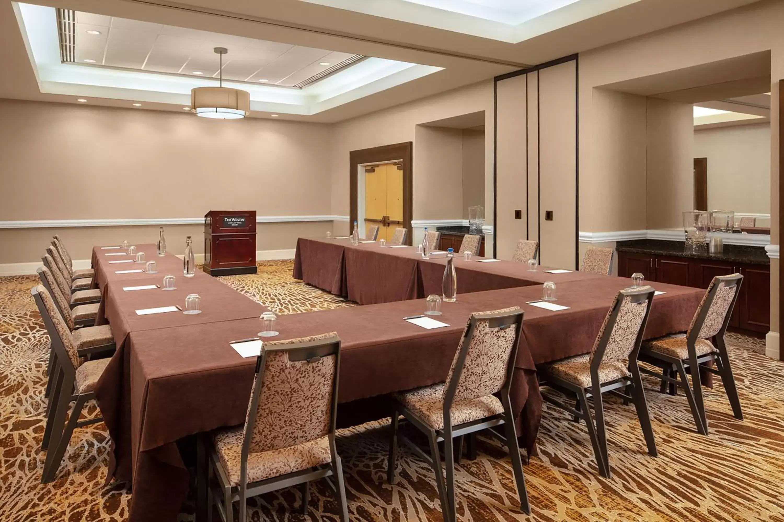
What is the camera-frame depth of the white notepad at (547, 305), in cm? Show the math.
Edges: (527, 302), (569, 308)
True span parallel to the image plane: about 25.7 cm
Span in the image = sqrt((569 - 527)^2 + (308 - 302)^2) = 42 px
Focal length: about 550 px
Distance from the camera = focal length * true span / span in the image = 550 * 25.7 / 42 = 336.5 cm
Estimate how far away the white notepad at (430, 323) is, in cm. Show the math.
Edges: (405, 320), (449, 325)
True span parallel to the image plane: about 22.8 cm
Span in the image = sqrt((449 - 405)^2 + (325 - 320)^2) = 44 px
Distance from the camera = focal length * true span / span in the image = 550 * 22.8 / 44 = 285.0 cm
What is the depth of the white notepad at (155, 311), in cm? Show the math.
Edges: (135, 312), (178, 308)
True span parallel to the image plane: about 25.1 cm
Span in the image = sqrt((178 - 135)^2 + (312 - 308)^2) = 43 px
Distance from the camera = focal length * true span / span in the image = 550 * 25.1 / 43 = 321.0 cm
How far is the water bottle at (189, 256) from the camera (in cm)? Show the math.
Edges: (189, 236), (188, 277)
True span parallel to the image plane: about 33.8 cm
Span in the image = sqrt((189 - 188)^2 + (277 - 236)^2) = 41 px
Distance from the camera = focal length * true span / span in the image = 550 * 33.8 / 41 = 453.4 cm
